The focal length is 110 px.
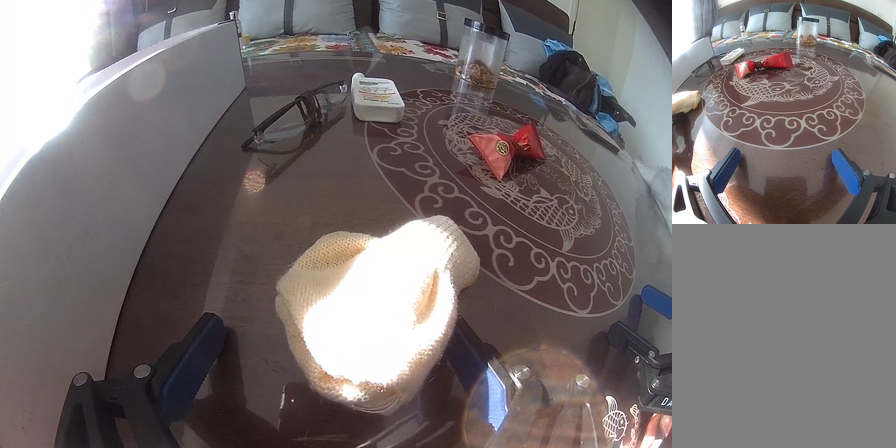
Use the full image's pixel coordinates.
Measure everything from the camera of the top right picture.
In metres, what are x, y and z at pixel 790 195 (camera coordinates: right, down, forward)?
(0.006, 0.081, 0.082)

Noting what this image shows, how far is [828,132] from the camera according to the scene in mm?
125

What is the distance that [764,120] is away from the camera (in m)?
0.139

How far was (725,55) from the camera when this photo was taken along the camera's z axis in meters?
0.321

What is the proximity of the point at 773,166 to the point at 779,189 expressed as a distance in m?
0.026

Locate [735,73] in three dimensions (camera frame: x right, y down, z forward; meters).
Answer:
(-0.111, -0.089, 0.220)

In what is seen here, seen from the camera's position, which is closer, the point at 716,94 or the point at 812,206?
the point at 812,206

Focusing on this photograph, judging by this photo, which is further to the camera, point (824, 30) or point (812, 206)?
point (824, 30)

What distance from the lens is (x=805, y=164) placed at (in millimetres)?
103

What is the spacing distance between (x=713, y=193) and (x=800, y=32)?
18.59 inches

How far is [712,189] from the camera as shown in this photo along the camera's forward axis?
0.047m

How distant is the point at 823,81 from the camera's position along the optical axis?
0.635 feet

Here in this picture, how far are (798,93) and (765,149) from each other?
10.1cm

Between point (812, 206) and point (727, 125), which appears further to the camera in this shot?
point (727, 125)

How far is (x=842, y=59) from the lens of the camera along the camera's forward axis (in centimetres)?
27.9

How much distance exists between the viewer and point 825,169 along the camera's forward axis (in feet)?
0.318

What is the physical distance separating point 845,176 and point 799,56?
289 millimetres
